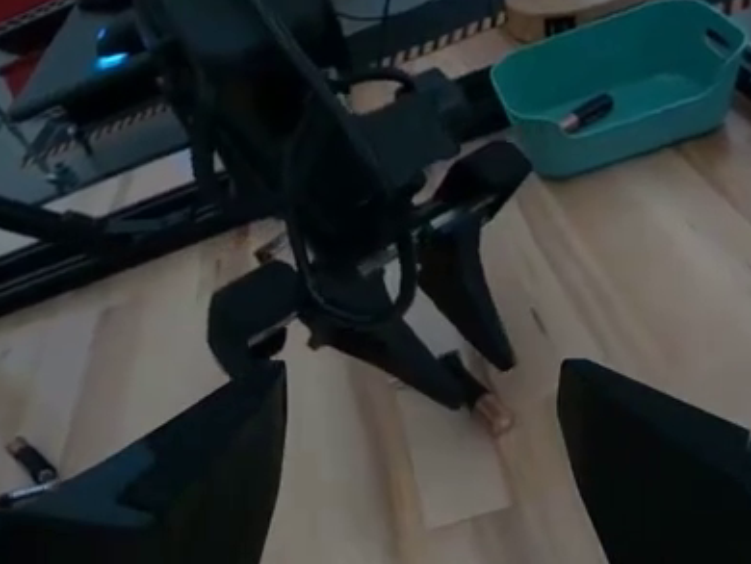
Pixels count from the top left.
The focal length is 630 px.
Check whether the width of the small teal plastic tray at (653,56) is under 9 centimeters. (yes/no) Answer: no
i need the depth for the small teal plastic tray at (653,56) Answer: 47.3 centimeters
